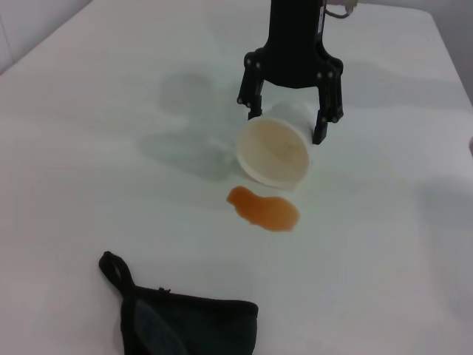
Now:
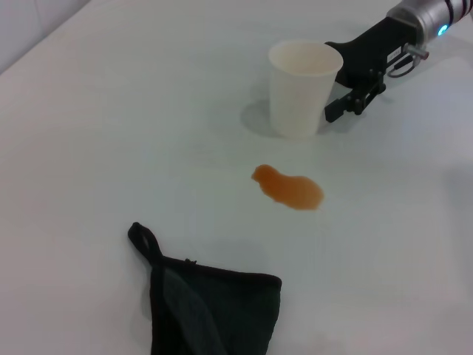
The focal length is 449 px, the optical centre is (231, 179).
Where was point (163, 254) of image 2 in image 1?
[135, 284]
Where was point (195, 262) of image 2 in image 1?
[169, 291]
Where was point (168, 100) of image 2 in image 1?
[141, 124]
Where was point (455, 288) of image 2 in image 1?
[432, 306]
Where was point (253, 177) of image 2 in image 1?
[228, 199]
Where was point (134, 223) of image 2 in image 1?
[106, 253]
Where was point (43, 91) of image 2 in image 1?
[12, 118]
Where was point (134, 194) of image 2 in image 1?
[106, 221]
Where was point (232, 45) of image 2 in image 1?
[205, 66]
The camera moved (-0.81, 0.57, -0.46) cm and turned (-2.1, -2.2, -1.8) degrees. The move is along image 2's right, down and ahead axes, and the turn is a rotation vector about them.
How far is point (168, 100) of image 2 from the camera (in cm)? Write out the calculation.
Match in image 1: (141, 124)
Lens distortion: small
With the camera's turn undone = (141, 124) rotated by (2.1, 2.2, 1.8) degrees = (160, 105)
Disparity in x = 160 - 168 = -8 px, too small to triangulate
Depth by eye ≈ 51.0 cm
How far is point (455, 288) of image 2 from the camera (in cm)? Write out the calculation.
Match in image 1: (432, 306)
Lens distortion: small
With the camera's turn undone = (432, 306) rotated by (2.1, 2.2, 1.8) degrees = (447, 297)
Disparity in y = 297 - 288 = 9 px, too small to triangulate
Depth by eye ≈ 34.6 cm
